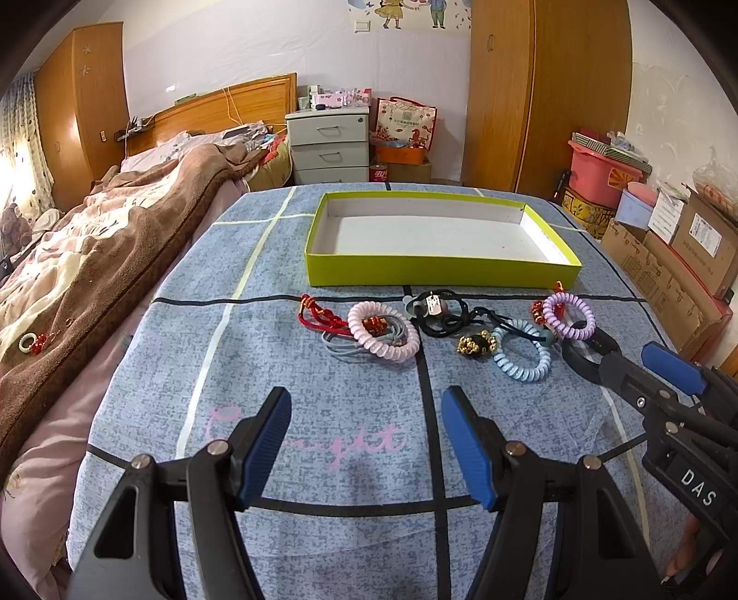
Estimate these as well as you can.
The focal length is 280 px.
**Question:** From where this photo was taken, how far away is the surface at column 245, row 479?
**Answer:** It's 6.3 cm away.

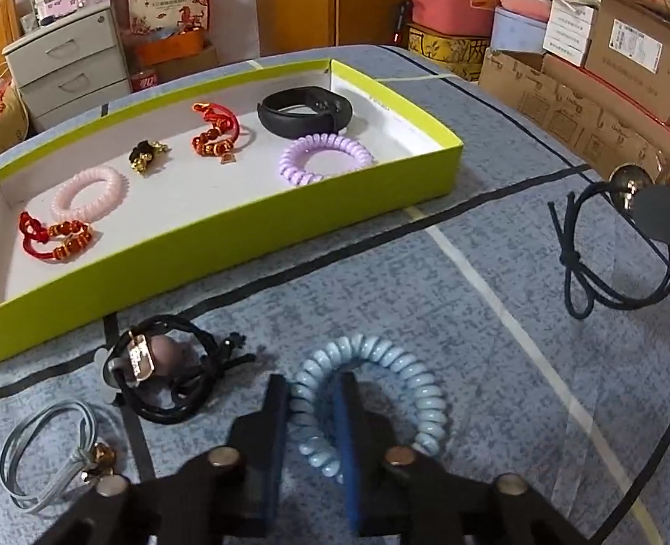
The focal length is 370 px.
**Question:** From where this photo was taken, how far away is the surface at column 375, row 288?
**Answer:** It's 15.4 cm away.

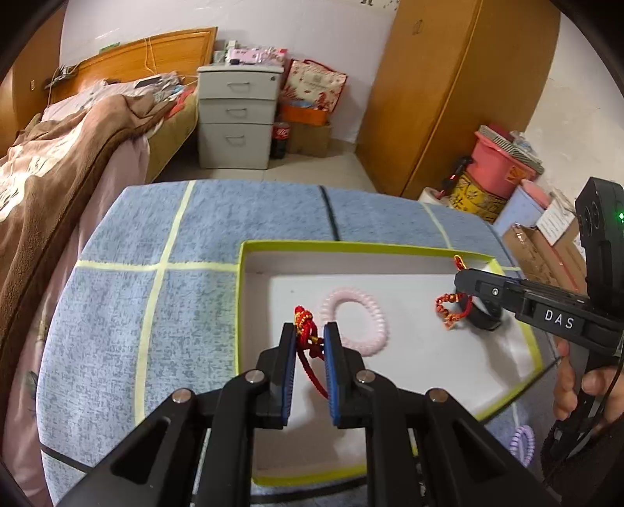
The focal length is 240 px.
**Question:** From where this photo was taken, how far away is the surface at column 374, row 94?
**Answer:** It's 122.0 cm away.

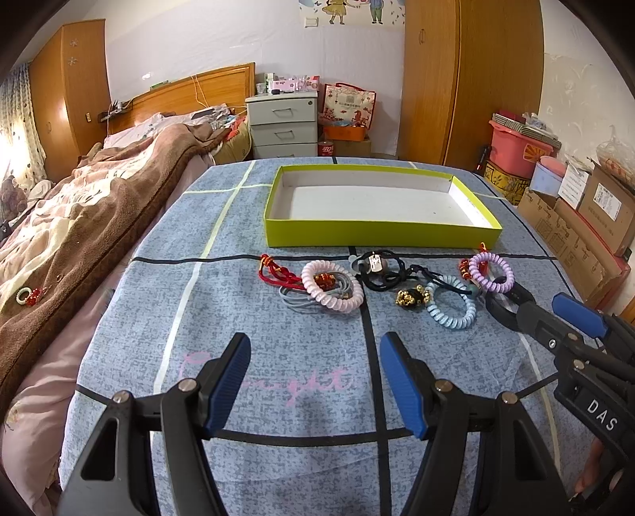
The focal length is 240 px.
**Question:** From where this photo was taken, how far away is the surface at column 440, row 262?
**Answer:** It's 23.0 cm away.

